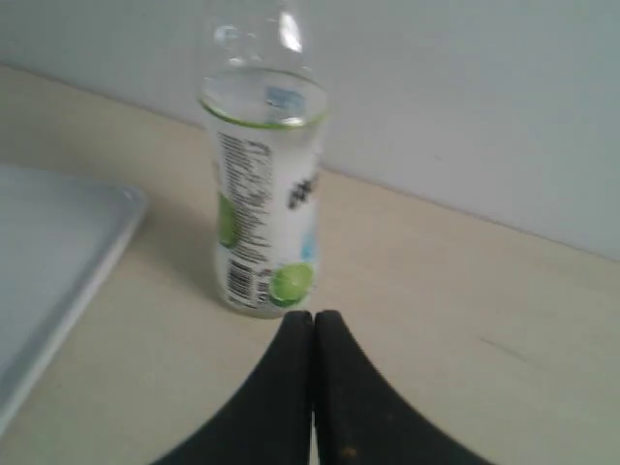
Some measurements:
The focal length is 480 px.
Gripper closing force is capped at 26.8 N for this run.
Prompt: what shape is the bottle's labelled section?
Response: It's roughly a cylinder.

Prompt: Report the point-to-point distance between the spot at pixel (52, 105) and the spot at pixel (153, 425). Use cm. Roughly is fine.
Response: 41cm

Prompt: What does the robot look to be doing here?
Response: Probably reaching for the bottle

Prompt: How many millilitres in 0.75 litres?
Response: 750 mL

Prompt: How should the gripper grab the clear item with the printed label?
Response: Close gently around its sides and keep it upright so it doesn't tip or get crushed.

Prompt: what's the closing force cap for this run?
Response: The cap is 26.8 N.

